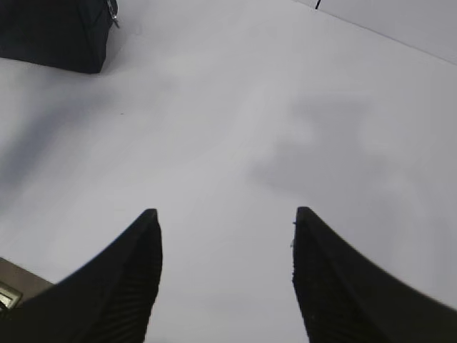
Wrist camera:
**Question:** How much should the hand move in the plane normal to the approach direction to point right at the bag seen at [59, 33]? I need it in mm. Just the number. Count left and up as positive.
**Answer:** 199, 33

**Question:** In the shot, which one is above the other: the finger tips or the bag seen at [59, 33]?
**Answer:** The bag seen at [59, 33]

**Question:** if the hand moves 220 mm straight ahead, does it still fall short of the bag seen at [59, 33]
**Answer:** Yes

